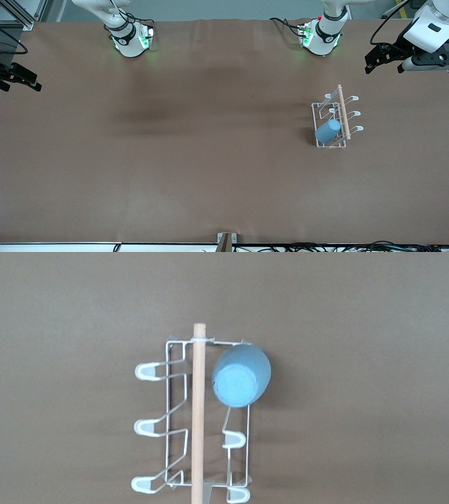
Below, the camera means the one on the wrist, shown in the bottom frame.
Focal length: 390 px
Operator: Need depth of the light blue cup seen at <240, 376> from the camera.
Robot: 0.450 m
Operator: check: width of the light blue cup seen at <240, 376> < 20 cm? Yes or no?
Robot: yes
